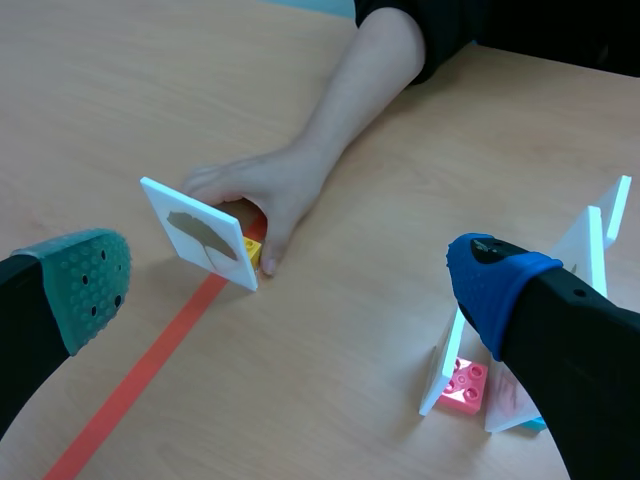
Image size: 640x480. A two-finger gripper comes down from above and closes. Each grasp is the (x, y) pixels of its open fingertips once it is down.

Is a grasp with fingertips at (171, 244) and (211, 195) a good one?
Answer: Yes

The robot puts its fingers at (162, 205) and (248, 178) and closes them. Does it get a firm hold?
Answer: No

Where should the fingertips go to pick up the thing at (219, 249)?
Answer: [[152, 237], [242, 208]]

